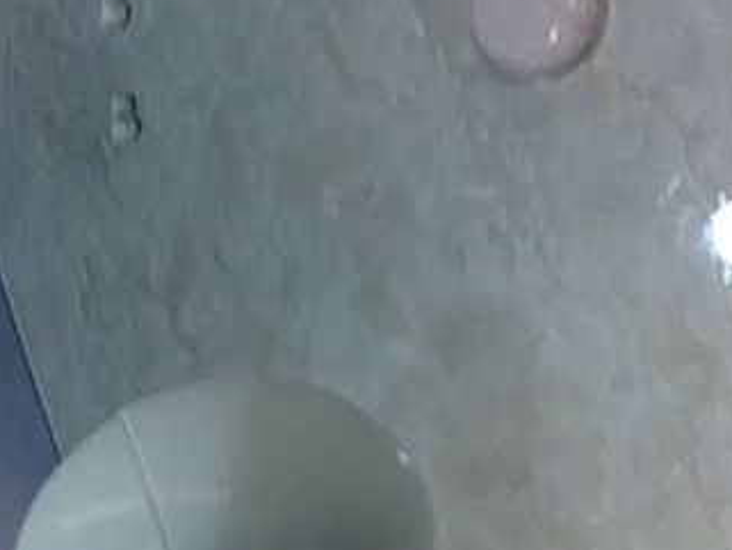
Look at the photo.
Operator: Is it the point at <185, 108> or the point at <416, 306> that's farther from the camera?
[a] the point at <416, 306>
[b] the point at <185, 108>
Robot: [b] the point at <185, 108>
Operator: How far back from the lens is the point at <530, 272>?
[a] 7.9 inches
[b] 11.9 inches
Robot: [b] 11.9 inches
Operator: Report the depth value at the point at <87, 83>.
[a] 18.5 inches
[b] 34.5 inches
Robot: [a] 18.5 inches
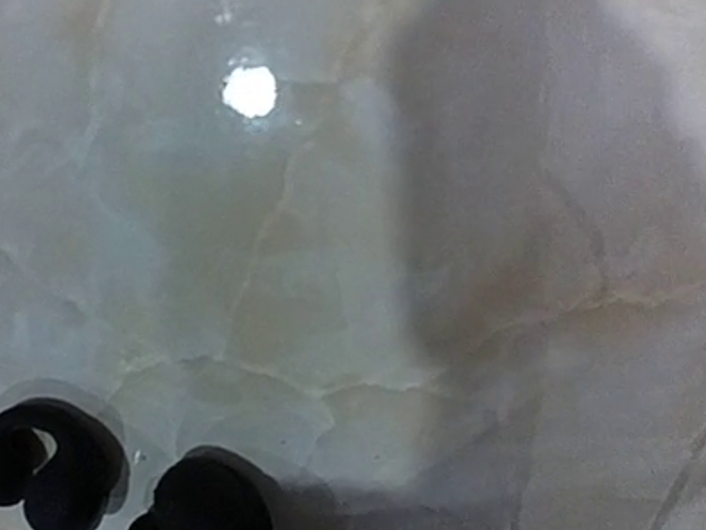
Operator: How far back from the lens is the point at <249, 162>?
[a] 15.8 inches
[b] 3.3 inches
[c] 7.2 inches
Robot: [b] 3.3 inches
Operator: Report the depth value at the point at <579, 307>.
[a] 3.4 inches
[b] 7.3 inches
Robot: [a] 3.4 inches
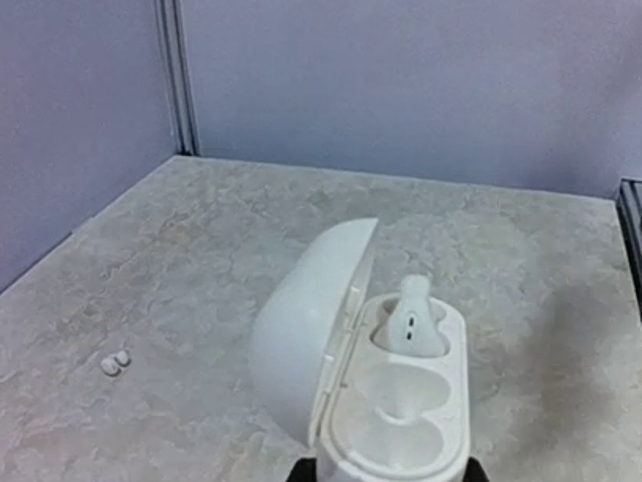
Operator: How far back from the lens is the point at <266, 226>?
[a] 14.8 inches
[b] 26.4 inches
Robot: [b] 26.4 inches
Operator: Report the depth value at the point at <203, 235>.
[a] 7.7 inches
[b] 25.9 inches
[c] 14.2 inches
[d] 47.4 inches
Robot: [b] 25.9 inches
